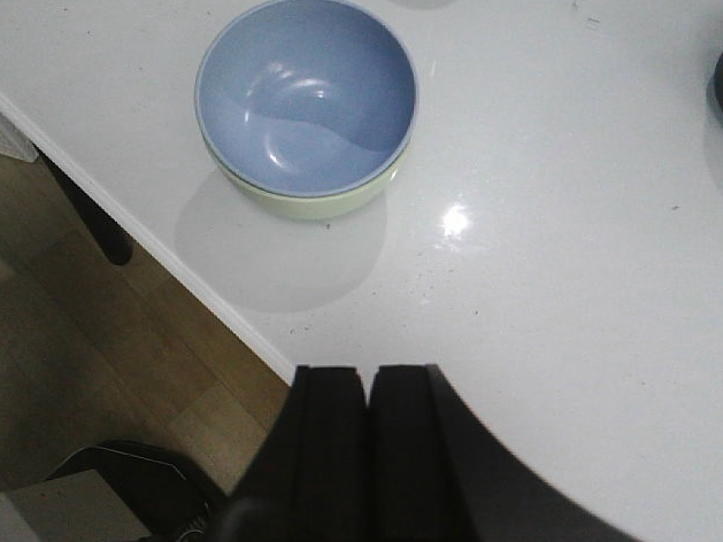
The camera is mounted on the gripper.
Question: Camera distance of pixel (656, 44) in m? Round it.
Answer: 0.48

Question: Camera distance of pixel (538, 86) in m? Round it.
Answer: 0.45

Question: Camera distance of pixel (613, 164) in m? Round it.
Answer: 0.42

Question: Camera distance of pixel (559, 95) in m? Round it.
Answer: 0.45

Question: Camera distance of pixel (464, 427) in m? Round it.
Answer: 0.09

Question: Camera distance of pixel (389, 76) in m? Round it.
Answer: 0.37

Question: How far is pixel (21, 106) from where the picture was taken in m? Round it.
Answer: 0.42

